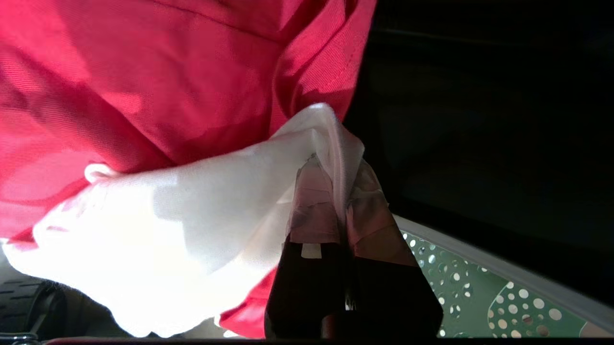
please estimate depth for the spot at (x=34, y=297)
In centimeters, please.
Around 45.2 cm
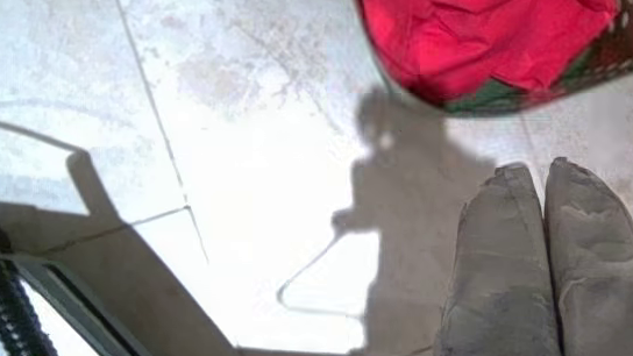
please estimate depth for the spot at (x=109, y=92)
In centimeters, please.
Around 78.6 cm
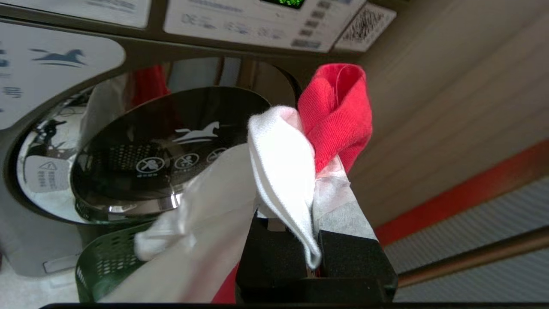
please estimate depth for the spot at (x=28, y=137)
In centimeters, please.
Around 34.9 cm
